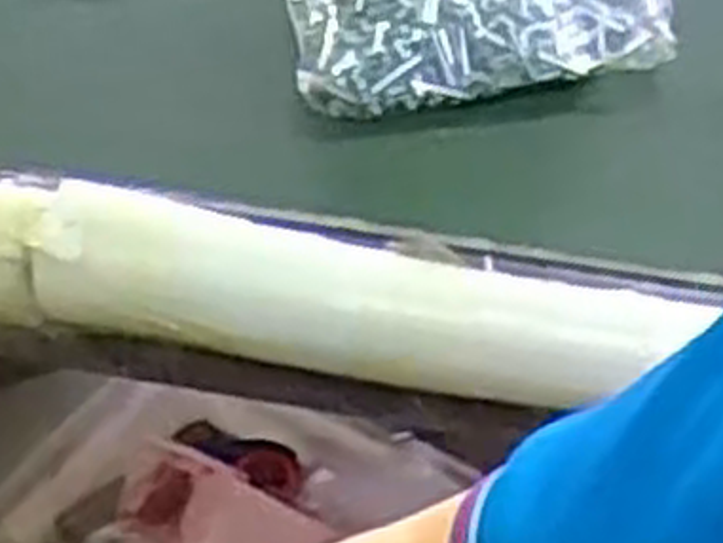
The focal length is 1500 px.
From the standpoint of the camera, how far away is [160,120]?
118.1 cm

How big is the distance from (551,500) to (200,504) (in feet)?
4.42

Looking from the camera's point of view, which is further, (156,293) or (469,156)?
(469,156)

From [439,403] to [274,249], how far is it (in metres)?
0.13

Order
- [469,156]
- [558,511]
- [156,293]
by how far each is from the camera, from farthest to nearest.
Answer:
[469,156], [156,293], [558,511]

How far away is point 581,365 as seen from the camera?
82.6 centimetres

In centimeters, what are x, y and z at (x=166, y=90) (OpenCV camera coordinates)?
(-15.1, -14.1, 116.7)

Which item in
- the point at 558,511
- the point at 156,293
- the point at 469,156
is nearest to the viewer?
the point at 558,511

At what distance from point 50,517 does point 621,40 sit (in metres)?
1.09

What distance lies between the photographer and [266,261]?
2.845 feet

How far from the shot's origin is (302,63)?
0.99 metres

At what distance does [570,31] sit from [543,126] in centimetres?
8.3

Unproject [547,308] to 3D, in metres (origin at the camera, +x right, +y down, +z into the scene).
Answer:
(0.104, 0.021, 0.832)

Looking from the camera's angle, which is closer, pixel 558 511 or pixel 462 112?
pixel 558 511

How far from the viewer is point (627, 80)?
39.54 inches

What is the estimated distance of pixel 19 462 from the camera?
1.91 metres

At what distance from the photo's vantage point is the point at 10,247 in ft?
2.87

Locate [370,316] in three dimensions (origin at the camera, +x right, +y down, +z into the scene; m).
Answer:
(0.006, 0.025, 0.841)

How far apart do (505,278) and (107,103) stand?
44.1 centimetres

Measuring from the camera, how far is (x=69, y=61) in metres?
1.14

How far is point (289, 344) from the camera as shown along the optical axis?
0.85 m

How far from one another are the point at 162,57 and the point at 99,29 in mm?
52
